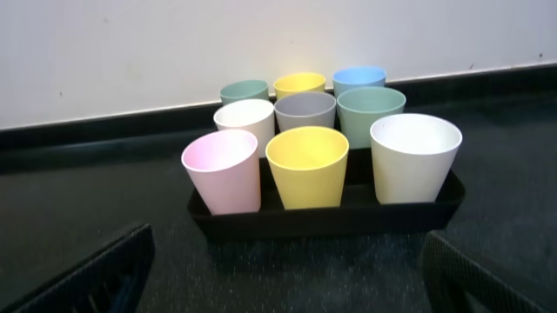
The camera is separated from the spot at x=159, y=243 by 30.7 centimeters.
Measured point to point, the spot at x=32, y=17 and the spot at x=329, y=147 are 49.5 centimeters apart.
From the black rectangular tray @ x=331, y=221 to the spot at x=159, y=243 it is 18.6 centimeters.
The distance from the camera to the black rectangular tray @ x=331, y=221 comes out to 26.7 centimeters.
In this image, the depth of the spot at x=392, y=16 is roughly 40.8 centimeters.
The spot at x=32, y=17 is at a depth of 43.0 centimeters.
Looking at the spot at x=149, y=296 and the spot at x=462, y=125, what sits nearer the lens is the spot at x=149, y=296.
The estimated depth of the spot at x=329, y=147 from the camera is 27.8 centimeters.
